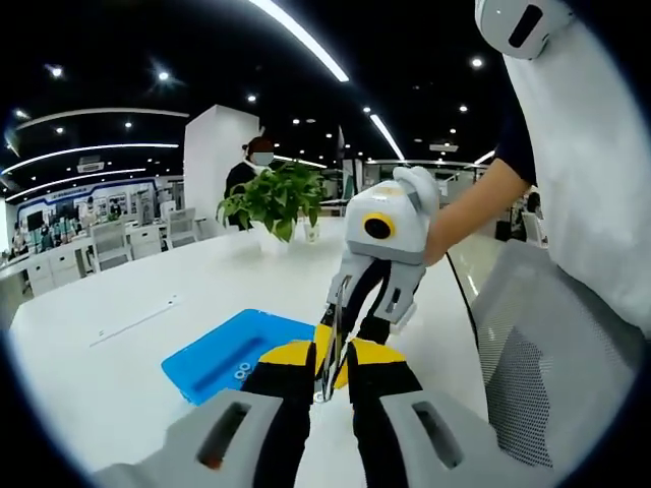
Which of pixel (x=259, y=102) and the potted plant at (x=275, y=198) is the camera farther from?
pixel (x=259, y=102)

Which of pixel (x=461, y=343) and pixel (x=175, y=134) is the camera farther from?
pixel (x=175, y=134)

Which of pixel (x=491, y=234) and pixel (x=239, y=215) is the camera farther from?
pixel (x=491, y=234)

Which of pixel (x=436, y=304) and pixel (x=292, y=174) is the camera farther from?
pixel (x=292, y=174)

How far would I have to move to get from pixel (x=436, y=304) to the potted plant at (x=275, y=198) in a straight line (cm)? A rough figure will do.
about 54 cm

